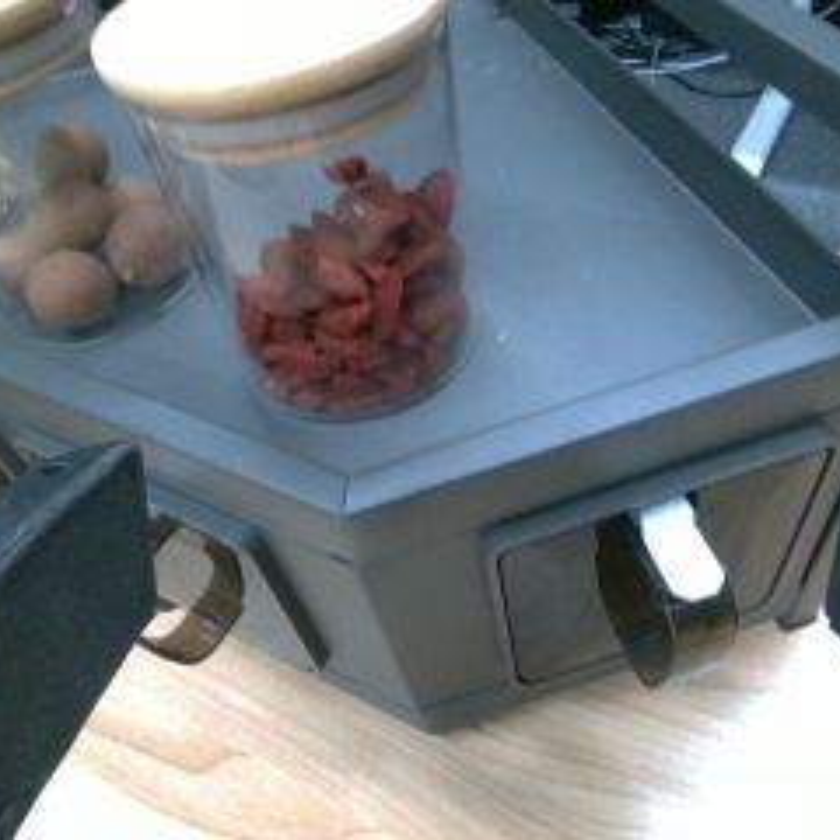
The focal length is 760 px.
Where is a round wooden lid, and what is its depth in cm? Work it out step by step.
Pixel: (197, 61)
Endpoints: (96, 61), (407, 61)
Size in the image = 407 - 96 = 311 px
True size ≈ 5.5 cm
Depth = focal length * true size / size in the image = 760 * 5.5 / 311 = 13.4 cm
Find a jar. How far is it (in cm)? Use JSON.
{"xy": [295, 124], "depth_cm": 12.6}
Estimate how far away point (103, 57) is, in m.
0.133
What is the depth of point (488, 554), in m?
0.164
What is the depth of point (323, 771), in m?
0.249
